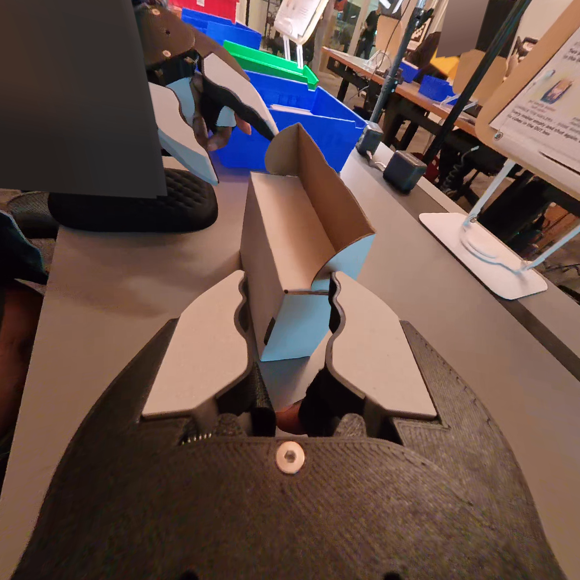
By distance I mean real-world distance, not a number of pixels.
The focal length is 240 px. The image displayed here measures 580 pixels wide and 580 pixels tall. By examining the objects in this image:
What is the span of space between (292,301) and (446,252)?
408mm

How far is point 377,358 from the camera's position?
3.03 inches

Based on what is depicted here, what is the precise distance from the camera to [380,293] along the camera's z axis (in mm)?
330

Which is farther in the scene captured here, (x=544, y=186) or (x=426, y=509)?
(x=544, y=186)

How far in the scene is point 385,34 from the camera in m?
2.159

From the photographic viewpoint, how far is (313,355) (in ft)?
0.810

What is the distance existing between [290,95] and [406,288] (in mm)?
523

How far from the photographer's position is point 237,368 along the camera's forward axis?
7.3cm

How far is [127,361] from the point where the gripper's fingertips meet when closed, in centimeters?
16.2

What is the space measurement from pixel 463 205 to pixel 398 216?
2609 millimetres

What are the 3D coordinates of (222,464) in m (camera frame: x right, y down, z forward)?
(-0.014, 0.035, 0.049)

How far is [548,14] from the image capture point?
2.991 m

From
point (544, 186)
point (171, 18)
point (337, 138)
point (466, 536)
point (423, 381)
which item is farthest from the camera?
point (544, 186)

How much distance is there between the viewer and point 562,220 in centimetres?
191.0

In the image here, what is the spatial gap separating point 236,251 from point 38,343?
200 millimetres

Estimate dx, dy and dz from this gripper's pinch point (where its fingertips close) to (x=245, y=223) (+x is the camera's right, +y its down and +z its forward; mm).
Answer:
(-49, -64, 123)

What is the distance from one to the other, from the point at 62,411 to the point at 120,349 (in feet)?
0.172

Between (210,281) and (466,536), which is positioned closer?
(466,536)

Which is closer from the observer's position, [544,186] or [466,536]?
[466,536]

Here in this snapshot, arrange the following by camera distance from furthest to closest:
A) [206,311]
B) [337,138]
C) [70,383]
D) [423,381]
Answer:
[337,138]
[70,383]
[206,311]
[423,381]

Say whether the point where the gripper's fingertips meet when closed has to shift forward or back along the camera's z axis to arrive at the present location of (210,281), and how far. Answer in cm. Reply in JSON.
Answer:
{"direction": "forward", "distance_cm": 13.0}

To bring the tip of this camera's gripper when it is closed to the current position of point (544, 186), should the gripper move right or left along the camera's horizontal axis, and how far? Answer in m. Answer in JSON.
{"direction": "right", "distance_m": 1.543}

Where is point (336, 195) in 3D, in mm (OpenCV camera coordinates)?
(33, -67, 174)

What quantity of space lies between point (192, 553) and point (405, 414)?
0.052 meters

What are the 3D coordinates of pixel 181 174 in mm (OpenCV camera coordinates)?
(-159, -169, 355)

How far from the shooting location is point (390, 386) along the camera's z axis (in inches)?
2.70

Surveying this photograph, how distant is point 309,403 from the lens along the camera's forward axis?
8.25 inches
